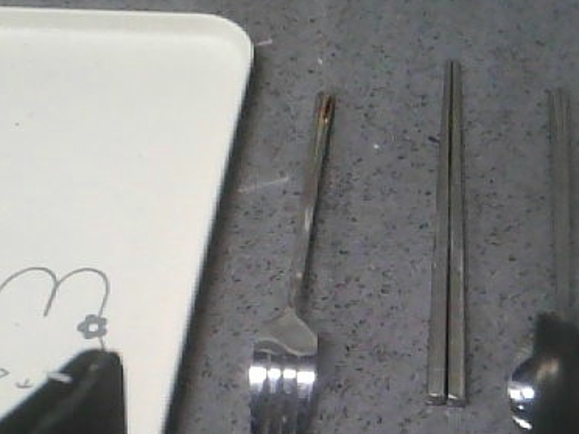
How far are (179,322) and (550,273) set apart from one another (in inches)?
5.94

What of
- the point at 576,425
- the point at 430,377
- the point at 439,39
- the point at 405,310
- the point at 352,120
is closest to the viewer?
the point at 576,425

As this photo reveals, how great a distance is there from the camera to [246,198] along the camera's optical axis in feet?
1.142

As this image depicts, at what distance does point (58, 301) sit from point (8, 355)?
2.8 cm

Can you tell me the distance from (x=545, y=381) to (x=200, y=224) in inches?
9.50

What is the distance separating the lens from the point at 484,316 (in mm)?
302

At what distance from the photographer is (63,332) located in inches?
12.28

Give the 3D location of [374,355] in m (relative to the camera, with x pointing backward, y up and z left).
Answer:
(-0.296, -0.053, -0.033)

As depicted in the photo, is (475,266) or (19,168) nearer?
(475,266)

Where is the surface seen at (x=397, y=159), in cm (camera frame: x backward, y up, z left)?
(-35.5, 2.7, -5.1)

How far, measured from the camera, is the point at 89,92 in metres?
0.397

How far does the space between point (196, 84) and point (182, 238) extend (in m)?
0.097

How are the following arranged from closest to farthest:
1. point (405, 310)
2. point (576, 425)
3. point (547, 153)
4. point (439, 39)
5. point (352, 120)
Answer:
point (576, 425) → point (405, 310) → point (547, 153) → point (352, 120) → point (439, 39)

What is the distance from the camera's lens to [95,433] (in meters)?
0.104

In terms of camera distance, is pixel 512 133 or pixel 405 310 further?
pixel 512 133

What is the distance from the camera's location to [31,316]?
318 mm

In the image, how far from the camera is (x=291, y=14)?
1.397ft

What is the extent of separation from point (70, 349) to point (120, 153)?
10.3cm

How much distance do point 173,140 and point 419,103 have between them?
122 millimetres

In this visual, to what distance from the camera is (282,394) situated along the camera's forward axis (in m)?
0.287

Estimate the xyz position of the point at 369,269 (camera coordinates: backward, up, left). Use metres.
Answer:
(-0.319, -0.022, -0.034)

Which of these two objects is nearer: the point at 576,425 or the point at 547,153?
the point at 576,425

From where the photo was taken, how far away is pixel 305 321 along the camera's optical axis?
307 millimetres
